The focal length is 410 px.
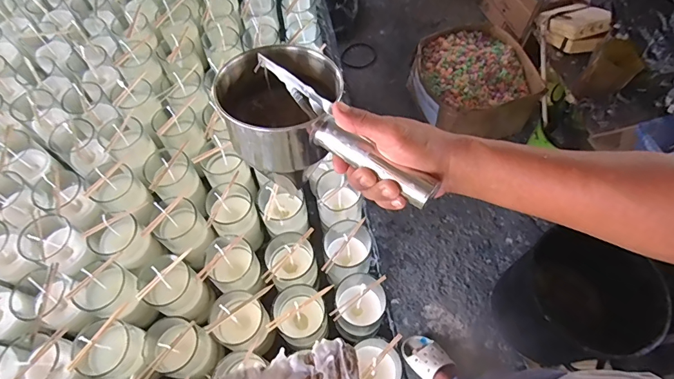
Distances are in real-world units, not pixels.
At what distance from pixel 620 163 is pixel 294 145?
300mm

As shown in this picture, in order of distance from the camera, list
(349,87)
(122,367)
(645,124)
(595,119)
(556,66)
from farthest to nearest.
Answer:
(349,87) > (556,66) > (595,119) > (645,124) > (122,367)

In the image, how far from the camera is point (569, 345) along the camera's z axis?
974 millimetres

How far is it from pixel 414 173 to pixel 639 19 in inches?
41.19

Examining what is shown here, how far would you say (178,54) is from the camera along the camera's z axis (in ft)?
2.401

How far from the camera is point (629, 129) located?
1158 millimetres

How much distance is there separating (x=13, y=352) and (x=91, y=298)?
0.356 feet

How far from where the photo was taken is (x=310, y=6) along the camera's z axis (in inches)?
32.05

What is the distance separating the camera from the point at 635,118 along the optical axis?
121.3 cm

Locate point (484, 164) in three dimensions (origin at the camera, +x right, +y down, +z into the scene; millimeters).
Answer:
(129, -22, 356)

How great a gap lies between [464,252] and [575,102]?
606mm

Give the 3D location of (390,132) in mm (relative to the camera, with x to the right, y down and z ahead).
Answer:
(46, -49, 351)

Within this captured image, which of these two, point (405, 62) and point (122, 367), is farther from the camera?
point (405, 62)

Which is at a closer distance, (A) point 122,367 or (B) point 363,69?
(A) point 122,367

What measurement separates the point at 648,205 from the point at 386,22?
1.750 meters

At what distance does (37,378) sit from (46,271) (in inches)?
5.00

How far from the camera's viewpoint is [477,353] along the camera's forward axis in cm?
123.0

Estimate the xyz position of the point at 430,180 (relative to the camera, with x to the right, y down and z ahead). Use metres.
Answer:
(0.083, -0.008, 0.363)

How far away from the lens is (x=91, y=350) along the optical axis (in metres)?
0.492

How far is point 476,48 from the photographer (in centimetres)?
151.4

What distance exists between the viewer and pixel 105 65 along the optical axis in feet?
2.426

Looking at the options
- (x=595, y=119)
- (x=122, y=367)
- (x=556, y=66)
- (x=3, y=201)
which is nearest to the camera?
(x=122, y=367)

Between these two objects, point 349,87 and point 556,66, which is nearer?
point 556,66
